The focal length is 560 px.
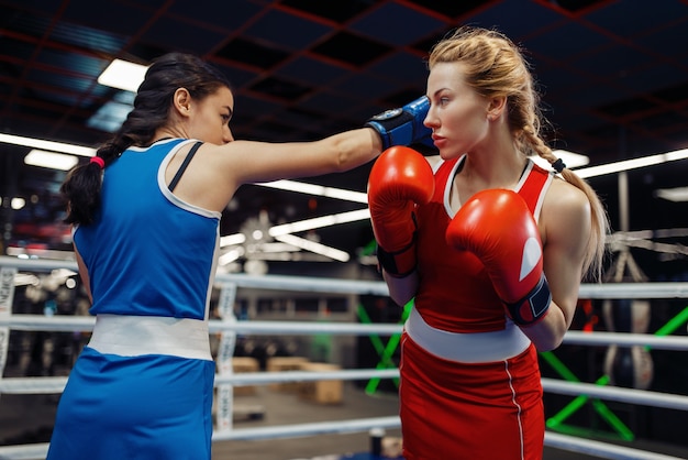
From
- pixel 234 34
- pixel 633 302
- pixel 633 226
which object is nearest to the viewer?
pixel 234 34

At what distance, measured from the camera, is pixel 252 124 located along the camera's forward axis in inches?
263

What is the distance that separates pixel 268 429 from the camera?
243cm

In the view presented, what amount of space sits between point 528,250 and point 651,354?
540 centimetres

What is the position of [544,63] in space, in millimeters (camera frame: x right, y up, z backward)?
(1742, 1446, -4852)

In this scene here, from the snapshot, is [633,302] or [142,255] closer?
[142,255]

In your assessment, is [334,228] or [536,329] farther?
[334,228]

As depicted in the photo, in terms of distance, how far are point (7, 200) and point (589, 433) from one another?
670 cm

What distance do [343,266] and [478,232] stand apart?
11.5m

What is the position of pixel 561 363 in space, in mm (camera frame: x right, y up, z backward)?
(2473, -1521, -6363)

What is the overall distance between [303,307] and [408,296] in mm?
12907

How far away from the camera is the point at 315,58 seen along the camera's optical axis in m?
4.95

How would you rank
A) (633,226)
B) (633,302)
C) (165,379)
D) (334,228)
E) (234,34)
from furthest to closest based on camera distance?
(334,228), (633,226), (633,302), (234,34), (165,379)

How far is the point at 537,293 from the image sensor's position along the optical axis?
1062 millimetres

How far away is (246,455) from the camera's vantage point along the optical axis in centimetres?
393

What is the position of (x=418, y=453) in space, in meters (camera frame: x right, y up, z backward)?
(0.17, -0.51, -1.27)

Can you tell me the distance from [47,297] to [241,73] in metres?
4.75

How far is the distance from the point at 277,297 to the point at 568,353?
9.97m

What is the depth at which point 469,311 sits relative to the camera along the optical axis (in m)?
1.21

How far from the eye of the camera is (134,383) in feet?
3.34

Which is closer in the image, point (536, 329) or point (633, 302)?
point (536, 329)

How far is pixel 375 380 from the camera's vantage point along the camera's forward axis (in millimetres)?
9133

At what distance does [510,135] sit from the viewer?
130cm
